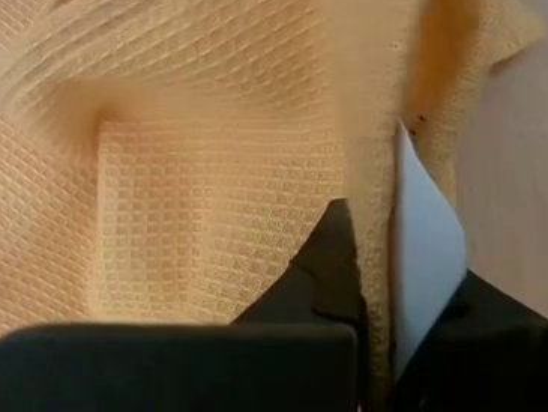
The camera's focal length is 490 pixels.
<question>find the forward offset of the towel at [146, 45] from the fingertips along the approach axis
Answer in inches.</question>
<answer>~1.0 in.</answer>
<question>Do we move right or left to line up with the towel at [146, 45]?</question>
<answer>Left.</answer>
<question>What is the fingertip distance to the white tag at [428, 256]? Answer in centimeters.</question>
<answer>~3.6 cm.</answer>
